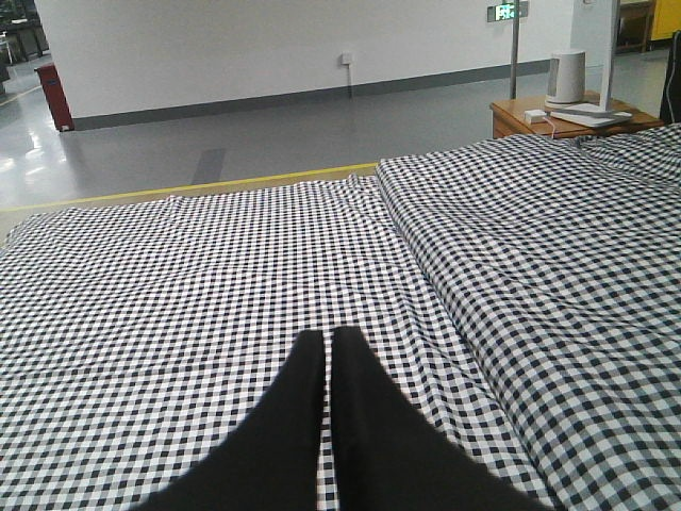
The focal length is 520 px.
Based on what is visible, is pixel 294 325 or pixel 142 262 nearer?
pixel 294 325

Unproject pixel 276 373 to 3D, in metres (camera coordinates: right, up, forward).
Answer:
(-0.078, -0.209, 0.787)

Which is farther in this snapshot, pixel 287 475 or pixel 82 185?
pixel 82 185

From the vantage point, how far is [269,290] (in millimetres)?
1001

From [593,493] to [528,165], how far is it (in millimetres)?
835

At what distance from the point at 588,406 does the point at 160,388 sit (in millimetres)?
567

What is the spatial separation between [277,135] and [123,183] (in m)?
1.149

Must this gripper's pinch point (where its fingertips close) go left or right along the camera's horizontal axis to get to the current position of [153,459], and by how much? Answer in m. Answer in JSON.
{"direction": "left", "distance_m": 0.218}

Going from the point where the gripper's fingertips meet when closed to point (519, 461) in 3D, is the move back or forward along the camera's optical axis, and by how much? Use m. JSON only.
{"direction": "forward", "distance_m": 0.485}

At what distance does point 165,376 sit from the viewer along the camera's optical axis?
0.801m

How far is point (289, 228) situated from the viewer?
1.245 metres

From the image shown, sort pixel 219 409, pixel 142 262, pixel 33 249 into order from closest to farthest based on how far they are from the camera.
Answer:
1. pixel 219 409
2. pixel 142 262
3. pixel 33 249

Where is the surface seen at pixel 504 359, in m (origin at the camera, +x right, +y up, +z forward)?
(0.227, -0.163, 0.681)

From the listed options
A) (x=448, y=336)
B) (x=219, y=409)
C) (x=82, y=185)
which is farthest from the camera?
(x=82, y=185)

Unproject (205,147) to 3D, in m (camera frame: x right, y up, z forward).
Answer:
(-0.897, 0.624, 3.855)

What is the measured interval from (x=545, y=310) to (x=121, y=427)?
59.8 cm

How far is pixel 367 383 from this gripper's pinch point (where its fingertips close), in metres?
0.031

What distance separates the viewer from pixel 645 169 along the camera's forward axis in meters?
1.206

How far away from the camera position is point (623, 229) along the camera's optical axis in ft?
2.912

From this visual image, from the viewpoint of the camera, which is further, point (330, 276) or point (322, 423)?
point (330, 276)

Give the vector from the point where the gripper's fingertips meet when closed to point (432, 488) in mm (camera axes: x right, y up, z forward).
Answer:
(12, 1, -59)

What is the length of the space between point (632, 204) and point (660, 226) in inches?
3.70

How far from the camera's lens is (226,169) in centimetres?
333.2

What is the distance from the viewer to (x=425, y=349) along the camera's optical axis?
2.567 ft

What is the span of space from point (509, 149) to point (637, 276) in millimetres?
616

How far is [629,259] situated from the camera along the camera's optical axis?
2.633 ft

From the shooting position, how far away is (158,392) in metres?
0.771
